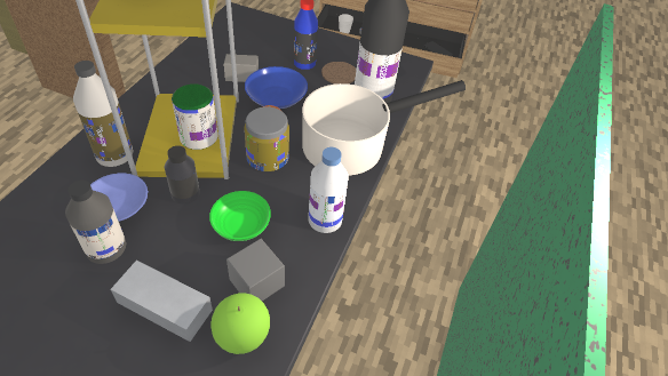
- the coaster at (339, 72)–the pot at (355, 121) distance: 7 in
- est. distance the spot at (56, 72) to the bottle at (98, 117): 70 in
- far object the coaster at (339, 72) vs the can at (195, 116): the coaster
